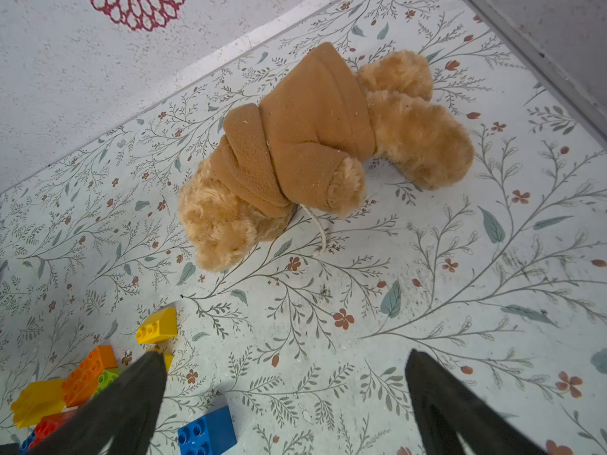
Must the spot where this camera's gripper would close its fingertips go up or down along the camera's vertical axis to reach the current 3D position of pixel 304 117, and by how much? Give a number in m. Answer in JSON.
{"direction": "up", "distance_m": 0.135}

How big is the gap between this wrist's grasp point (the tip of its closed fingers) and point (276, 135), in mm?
173

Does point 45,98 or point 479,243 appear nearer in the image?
point 479,243

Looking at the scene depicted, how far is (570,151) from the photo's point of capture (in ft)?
0.811

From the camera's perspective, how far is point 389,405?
8.79 inches

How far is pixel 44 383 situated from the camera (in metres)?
0.312

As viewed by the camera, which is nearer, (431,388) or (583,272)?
(431,388)

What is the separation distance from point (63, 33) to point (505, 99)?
654 mm

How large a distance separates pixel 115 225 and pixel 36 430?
0.867 ft

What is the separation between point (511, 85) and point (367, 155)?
18.5 cm

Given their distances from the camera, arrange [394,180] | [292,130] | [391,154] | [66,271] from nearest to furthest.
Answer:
[292,130] → [391,154] → [394,180] → [66,271]

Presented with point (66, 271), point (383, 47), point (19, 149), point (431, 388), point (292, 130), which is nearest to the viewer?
point (431, 388)

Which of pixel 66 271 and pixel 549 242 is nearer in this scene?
pixel 549 242

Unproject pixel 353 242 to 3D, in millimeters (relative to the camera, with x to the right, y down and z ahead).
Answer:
(52, 14, 278)

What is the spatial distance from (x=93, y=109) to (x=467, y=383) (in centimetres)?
73.4

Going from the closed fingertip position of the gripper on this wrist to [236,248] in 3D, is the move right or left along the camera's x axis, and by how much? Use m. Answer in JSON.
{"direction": "left", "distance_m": 0.054}

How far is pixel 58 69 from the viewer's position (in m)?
0.435

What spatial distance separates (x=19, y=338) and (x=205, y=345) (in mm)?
365

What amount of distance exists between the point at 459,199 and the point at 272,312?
219 millimetres

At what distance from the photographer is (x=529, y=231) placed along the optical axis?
236 mm

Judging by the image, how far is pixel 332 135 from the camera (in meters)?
0.218

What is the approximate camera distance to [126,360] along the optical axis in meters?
0.314

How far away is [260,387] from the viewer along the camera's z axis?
257mm

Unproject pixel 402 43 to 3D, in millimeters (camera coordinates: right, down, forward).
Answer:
(133, -234, 351)

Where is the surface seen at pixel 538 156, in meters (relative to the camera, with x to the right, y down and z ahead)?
(0.220, -0.062, 0.254)

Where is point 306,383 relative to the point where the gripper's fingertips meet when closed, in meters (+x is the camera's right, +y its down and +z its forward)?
(0.008, 0.090, 0.150)

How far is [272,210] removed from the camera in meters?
0.235
